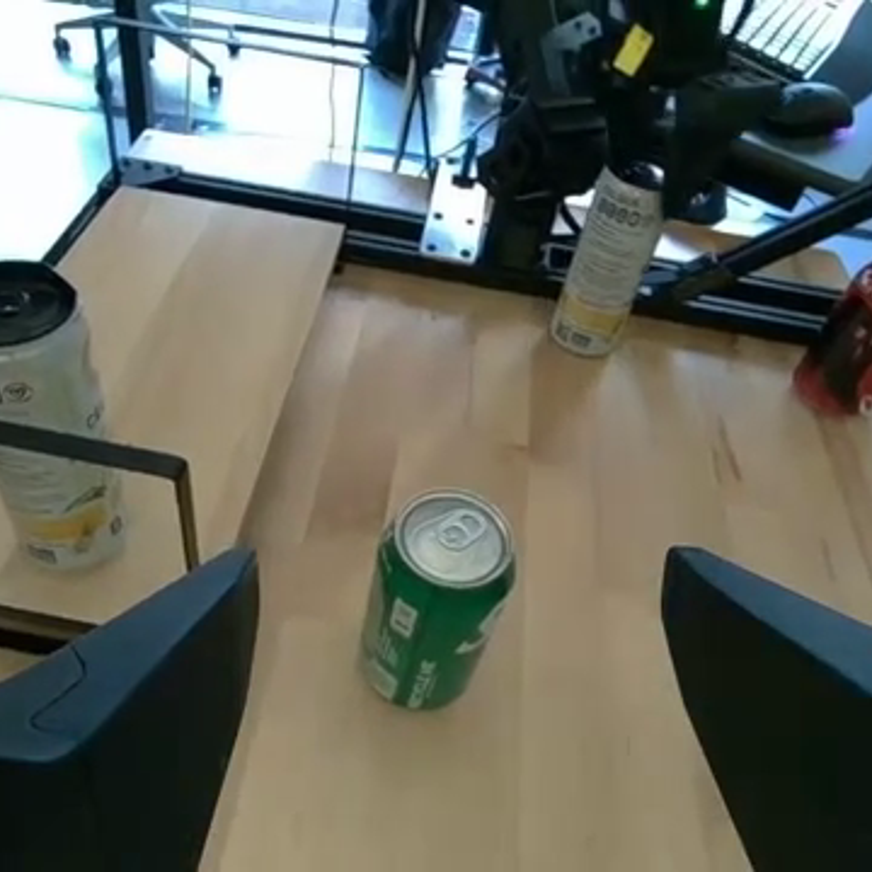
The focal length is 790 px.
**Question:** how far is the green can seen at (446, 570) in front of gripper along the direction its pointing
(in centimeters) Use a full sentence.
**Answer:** In the pointing direction, the distance still to close between the jaws and the green can seen at (446, 570) is 20.7 cm.

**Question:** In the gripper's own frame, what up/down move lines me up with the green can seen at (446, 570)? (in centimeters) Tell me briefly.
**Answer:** You'd move 11.3 cm down.

